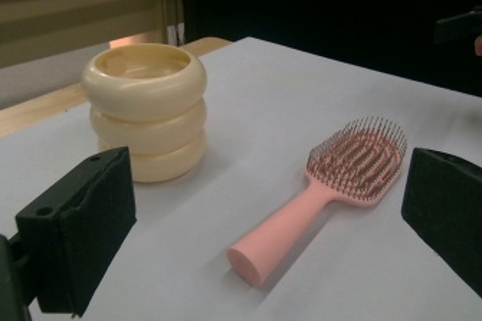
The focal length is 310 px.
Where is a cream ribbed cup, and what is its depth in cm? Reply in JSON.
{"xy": [143, 79], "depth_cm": 23.4}
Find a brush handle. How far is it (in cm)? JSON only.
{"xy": [258, 252], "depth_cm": 20.3}
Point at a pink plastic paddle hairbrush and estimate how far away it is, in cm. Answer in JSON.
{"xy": [353, 166], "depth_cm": 30.1}
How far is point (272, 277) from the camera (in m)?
0.222
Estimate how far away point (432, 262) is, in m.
0.238
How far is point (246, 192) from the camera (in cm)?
28.9
